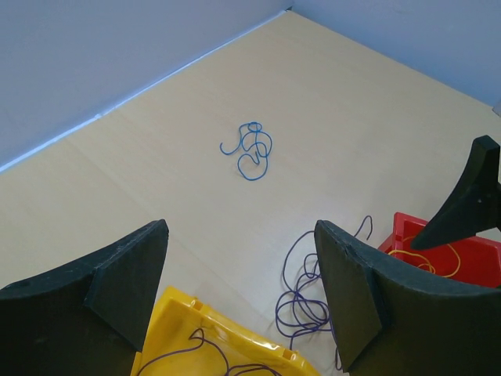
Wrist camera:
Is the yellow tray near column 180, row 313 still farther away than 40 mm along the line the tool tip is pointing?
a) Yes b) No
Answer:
b)
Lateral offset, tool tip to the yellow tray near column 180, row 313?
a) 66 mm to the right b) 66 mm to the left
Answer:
b)
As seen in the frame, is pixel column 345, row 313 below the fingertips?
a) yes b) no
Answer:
a)
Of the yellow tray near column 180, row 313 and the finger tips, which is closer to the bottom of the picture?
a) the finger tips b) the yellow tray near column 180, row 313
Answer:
b)
